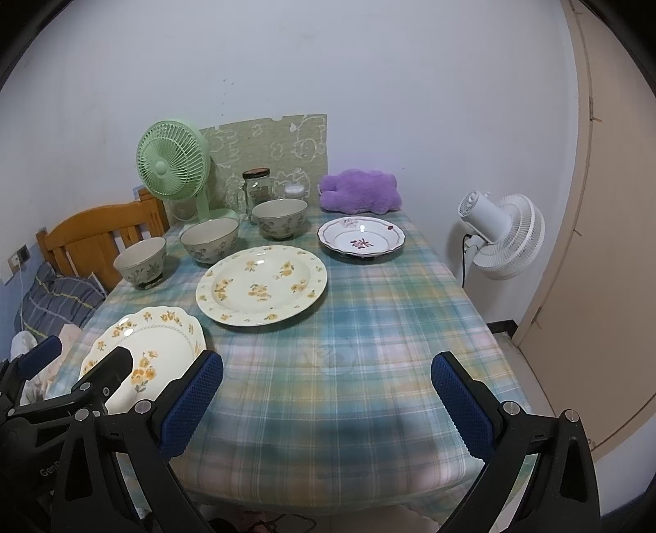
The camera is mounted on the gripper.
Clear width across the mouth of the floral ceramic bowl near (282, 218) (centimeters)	11.4 cm
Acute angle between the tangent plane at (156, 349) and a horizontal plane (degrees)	6 deg
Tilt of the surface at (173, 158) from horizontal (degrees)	89 deg
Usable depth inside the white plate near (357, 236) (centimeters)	2.6 cm
